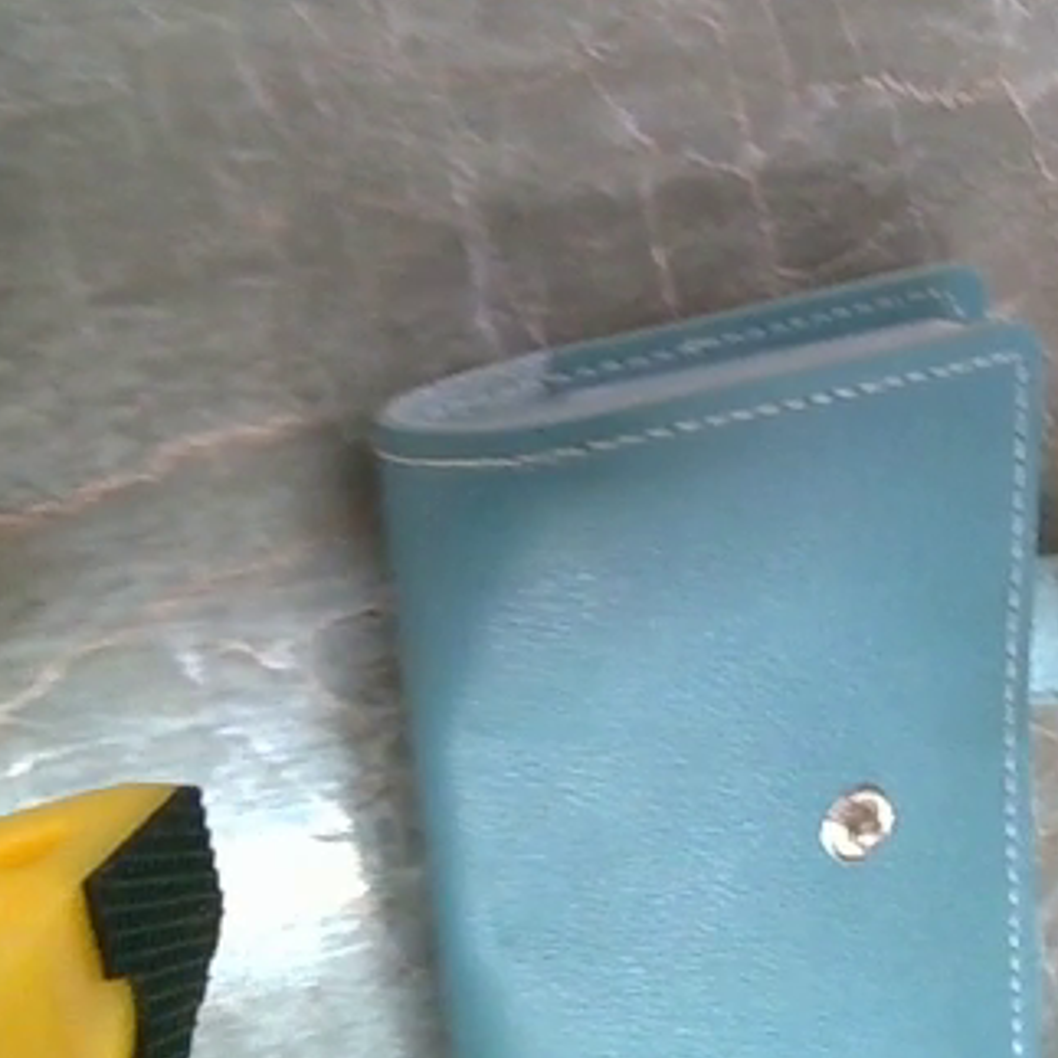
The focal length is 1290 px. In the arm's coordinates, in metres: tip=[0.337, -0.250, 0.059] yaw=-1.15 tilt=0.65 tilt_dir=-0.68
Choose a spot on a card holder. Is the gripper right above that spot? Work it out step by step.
Card holder: pixel (728, 732)
Where the gripper would land: (481, 708)
Gap right in the picture: about 0.024 m
Gap up in the picture: about -0.007 m
Picture right, in the arm's axes = (cos(yaw), sin(yaw)) = (cos(-1.15), sin(-1.15)) = (0.408, -0.913)
Picture up, in the arm's axes = (-sin(yaw), cos(yaw)) = (0.913, 0.408)
Move = gap right * picture right + gap up * picture up = 0.024 * (0.408, -0.913) + (-0.007) * (0.913, 0.408) = (0.003, -0.025) m
Goal = tip + move = (0.337, -0.250) + (0.003, -0.025) = (0.340, -0.275) m
Length of the move = sqrt(0.003^2 + (-0.025)^2) = 0.025 m
Lined up (within 0.02 m)? 0.025 >= 0.02, so no
